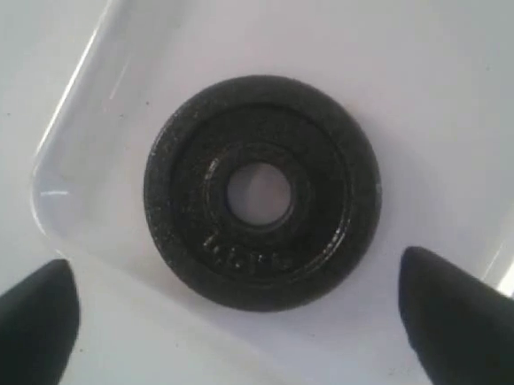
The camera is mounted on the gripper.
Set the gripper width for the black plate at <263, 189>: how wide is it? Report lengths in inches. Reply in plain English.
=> Edge to edge, the black plate at <263, 189> spans 3.6 inches.
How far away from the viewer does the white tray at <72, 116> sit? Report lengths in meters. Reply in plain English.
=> The white tray at <72, 116> has a depth from the camera of 0.185 meters.
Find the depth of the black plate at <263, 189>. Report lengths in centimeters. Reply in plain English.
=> The z-distance from the camera to the black plate at <263, 189> is 17.6 centimeters.
